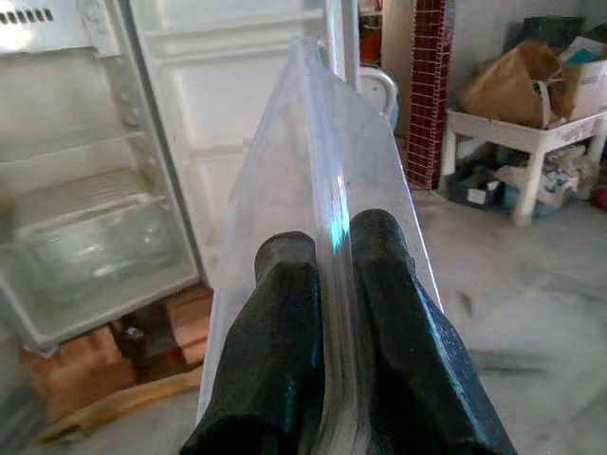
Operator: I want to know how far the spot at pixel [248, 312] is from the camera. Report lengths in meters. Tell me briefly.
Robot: Relative to the camera, the spot at pixel [248, 312] sits at a depth of 0.071 meters.
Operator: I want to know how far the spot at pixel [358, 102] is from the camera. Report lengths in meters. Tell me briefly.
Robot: Relative to the camera, the spot at pixel [358, 102] sits at a depth of 0.160 meters.
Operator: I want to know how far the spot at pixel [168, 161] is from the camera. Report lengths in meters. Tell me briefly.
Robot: Relative to the camera, the spot at pixel [168, 161] sits at a depth of 0.845 meters.
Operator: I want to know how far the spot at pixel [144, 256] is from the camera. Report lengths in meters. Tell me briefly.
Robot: Relative to the camera, the spot at pixel [144, 256] sits at a depth of 1.017 meters.
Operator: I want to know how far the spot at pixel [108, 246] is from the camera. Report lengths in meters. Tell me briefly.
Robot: Relative to the camera, the spot at pixel [108, 246] sits at a depth of 0.961 meters.
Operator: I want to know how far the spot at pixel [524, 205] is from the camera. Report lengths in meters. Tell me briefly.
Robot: Relative to the camera, the spot at pixel [524, 205] sits at a depth of 1.438 meters.
